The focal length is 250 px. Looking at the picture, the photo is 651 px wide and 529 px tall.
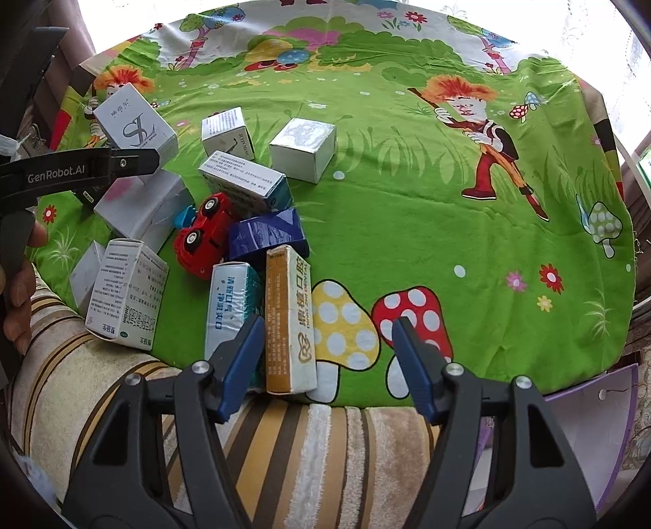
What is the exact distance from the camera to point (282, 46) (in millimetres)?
332

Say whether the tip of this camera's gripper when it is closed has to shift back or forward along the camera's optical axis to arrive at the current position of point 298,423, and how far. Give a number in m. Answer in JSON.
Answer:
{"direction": "back", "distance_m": 0.026}

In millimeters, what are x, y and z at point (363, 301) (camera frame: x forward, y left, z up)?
(156, -22, -31)

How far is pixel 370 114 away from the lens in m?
0.255

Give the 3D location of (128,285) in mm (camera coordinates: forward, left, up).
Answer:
(116, 123, -20)

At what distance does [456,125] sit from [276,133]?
0.715 feet

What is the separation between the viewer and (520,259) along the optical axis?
168mm

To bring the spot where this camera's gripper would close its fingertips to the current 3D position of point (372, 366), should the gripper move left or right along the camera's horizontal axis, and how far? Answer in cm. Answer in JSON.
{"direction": "right", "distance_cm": 2.5}

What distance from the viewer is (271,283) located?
0.130 metres

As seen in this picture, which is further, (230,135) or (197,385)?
(230,135)

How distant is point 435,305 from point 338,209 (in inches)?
3.91

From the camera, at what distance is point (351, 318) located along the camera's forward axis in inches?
5.96

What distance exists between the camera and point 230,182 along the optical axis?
160 millimetres

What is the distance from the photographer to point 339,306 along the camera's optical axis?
0.155 meters

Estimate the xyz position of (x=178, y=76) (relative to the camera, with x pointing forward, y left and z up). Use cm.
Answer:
(32.3, 28.9, 33.7)

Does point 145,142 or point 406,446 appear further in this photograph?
point 145,142

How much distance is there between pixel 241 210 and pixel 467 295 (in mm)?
179

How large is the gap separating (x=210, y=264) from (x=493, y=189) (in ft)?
0.838

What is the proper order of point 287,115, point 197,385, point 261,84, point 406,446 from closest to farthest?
point 197,385
point 406,446
point 287,115
point 261,84

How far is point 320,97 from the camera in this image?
10.82 inches

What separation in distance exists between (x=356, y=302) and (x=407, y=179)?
0.119 metres

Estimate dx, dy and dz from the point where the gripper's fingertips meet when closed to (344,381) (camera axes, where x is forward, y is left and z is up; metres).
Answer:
(0.004, -0.008, -0.039)

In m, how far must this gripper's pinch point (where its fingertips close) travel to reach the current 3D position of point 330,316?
0.023

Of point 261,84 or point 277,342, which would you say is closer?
point 277,342

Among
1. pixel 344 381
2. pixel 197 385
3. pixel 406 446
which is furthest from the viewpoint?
pixel 344 381

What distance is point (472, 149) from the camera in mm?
232
